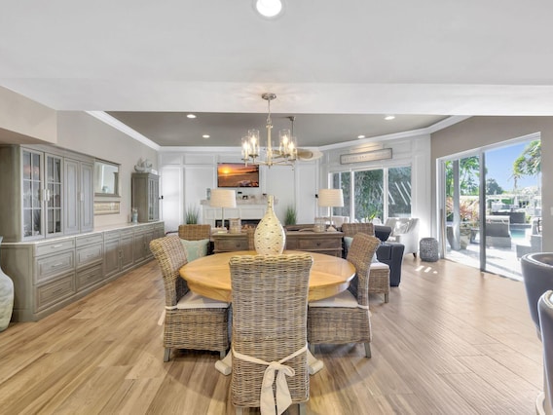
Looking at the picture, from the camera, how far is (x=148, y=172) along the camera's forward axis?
5.83 meters

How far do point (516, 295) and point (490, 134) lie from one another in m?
2.57

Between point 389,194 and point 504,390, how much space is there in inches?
213

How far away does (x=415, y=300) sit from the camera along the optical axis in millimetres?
3421

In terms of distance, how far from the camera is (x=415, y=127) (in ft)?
19.6

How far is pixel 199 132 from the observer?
19.2 ft

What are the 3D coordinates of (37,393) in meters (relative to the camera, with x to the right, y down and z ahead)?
(-1.52, 1.18, 1.74)

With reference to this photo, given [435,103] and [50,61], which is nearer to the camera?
[50,61]

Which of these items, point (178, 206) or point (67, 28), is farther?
point (178, 206)

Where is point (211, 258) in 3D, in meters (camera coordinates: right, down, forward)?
(-0.58, 0.46, 2.48)

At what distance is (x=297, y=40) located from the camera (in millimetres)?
1926

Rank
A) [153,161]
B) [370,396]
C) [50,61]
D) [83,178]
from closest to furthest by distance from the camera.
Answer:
[370,396] → [50,61] → [83,178] → [153,161]

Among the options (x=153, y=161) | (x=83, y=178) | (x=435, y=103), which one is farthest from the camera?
(x=153, y=161)

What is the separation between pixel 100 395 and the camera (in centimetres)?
172

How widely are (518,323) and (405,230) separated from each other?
3.40m

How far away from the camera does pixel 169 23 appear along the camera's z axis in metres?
1.81

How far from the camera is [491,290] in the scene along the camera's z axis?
3781 millimetres

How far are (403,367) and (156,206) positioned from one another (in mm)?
5771

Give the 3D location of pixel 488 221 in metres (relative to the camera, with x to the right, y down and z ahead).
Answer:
(3.60, 0.24, 4.79)

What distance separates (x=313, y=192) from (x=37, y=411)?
22.7ft

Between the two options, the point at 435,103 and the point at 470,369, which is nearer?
the point at 470,369

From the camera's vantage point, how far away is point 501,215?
4560mm

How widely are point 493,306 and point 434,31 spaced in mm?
3016
